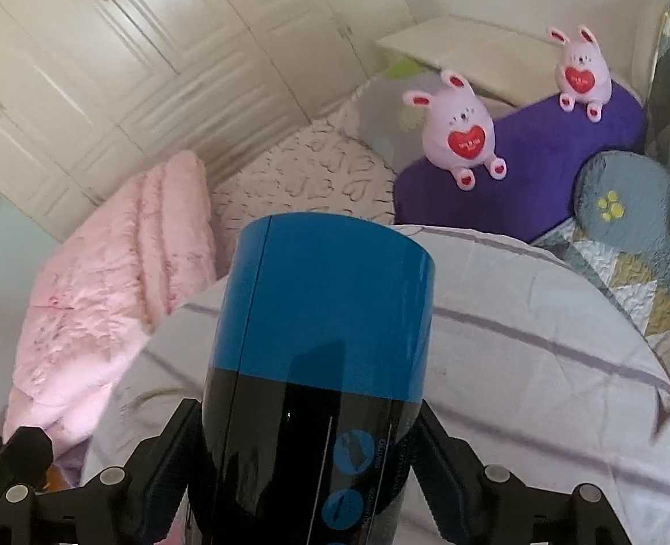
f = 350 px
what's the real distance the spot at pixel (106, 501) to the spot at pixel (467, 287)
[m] 0.226 metres.
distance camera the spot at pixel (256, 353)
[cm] 8.0 centimetres.
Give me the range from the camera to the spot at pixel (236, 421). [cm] 7.6 centimetres.
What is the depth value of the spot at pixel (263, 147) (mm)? 1724 millimetres.
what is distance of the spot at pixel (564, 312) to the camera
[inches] 7.4 inches.
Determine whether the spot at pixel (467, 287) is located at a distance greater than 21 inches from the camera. No.
